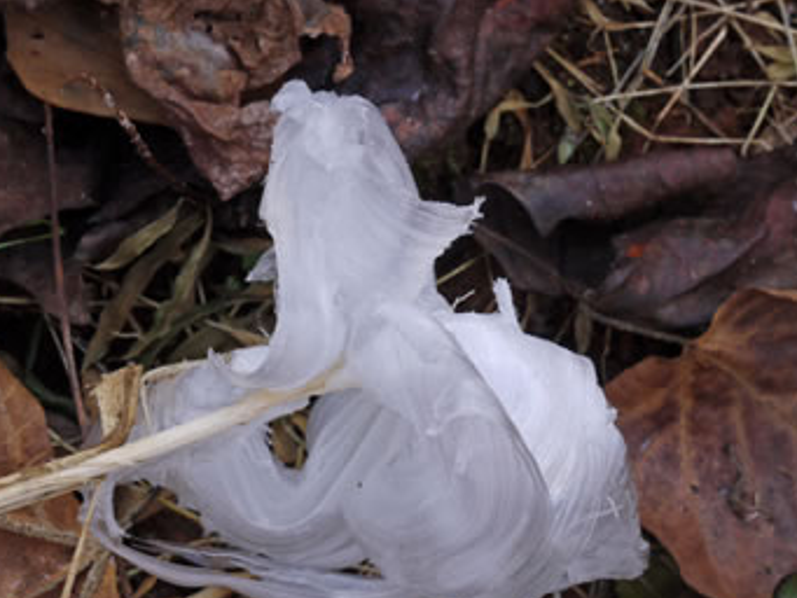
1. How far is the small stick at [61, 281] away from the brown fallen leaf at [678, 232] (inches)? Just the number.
4.9
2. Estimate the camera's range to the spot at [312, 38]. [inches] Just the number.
13.4
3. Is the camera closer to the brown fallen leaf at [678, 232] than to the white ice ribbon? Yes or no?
no
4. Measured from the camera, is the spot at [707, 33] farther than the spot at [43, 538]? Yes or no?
yes
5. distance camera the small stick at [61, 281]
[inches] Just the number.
13.5
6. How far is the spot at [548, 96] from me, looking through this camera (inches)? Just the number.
14.8
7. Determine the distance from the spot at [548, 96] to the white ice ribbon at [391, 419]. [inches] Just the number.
4.2
